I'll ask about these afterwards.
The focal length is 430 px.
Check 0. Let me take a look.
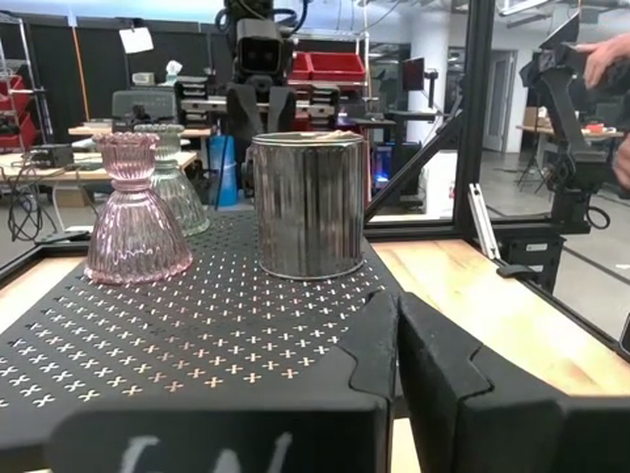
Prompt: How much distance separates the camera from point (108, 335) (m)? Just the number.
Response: 0.22

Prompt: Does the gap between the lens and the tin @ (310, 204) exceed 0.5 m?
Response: No.

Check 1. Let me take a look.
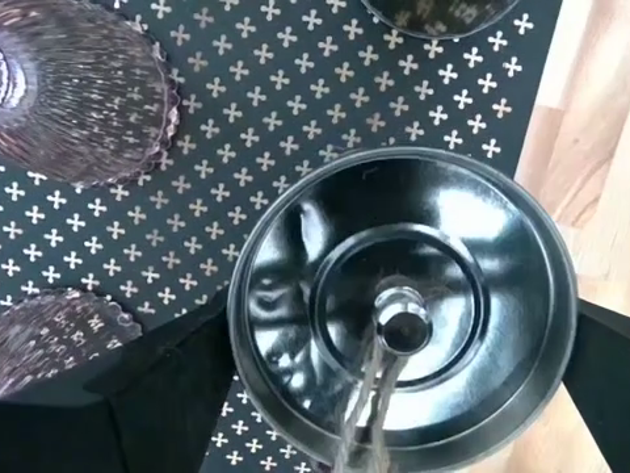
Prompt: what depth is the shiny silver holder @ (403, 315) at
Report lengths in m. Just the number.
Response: 0.09

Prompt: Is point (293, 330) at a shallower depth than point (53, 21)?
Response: Yes.

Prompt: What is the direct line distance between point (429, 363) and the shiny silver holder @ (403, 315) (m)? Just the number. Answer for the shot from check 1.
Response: 0.02

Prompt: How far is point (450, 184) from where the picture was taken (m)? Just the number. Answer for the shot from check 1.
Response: 0.09

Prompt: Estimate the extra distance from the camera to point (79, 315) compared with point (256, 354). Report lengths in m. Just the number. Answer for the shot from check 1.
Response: 0.08

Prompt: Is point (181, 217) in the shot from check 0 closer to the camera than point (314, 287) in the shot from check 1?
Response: No.

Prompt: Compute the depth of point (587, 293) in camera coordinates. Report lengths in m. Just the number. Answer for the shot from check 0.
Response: 2.29

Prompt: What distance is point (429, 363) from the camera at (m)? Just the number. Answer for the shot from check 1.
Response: 0.10

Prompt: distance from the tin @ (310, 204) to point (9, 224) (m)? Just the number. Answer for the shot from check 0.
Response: 2.50

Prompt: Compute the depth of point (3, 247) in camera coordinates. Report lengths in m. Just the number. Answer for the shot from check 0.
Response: 2.92

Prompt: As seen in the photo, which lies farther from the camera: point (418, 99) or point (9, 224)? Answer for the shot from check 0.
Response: point (418, 99)

